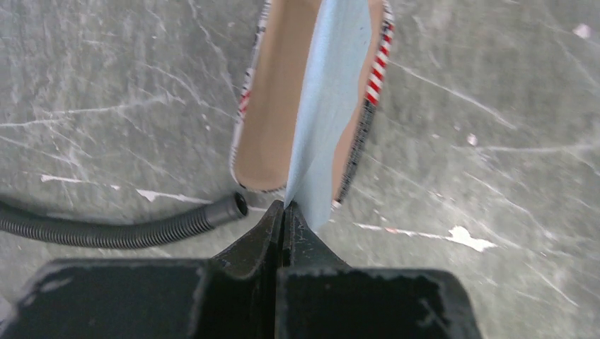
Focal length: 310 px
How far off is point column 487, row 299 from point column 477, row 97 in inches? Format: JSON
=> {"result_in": 6.7}
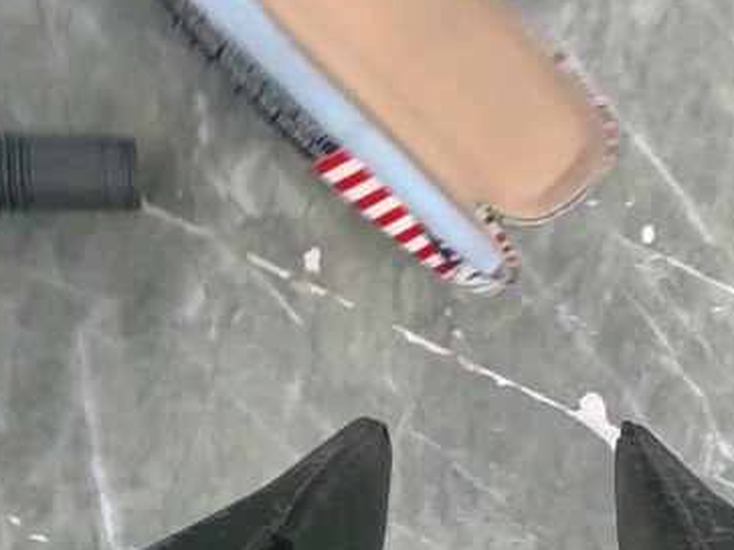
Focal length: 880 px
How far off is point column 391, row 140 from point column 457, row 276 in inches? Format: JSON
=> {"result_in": 2.5}
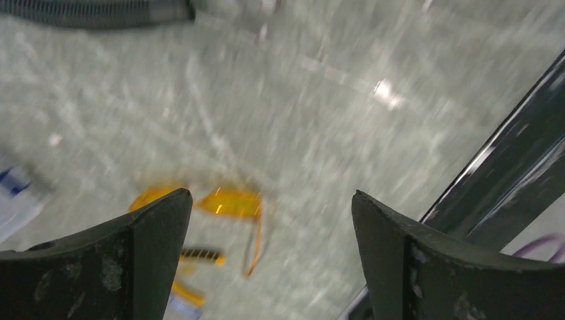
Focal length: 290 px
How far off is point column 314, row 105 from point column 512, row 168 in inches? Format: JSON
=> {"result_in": 9.1}
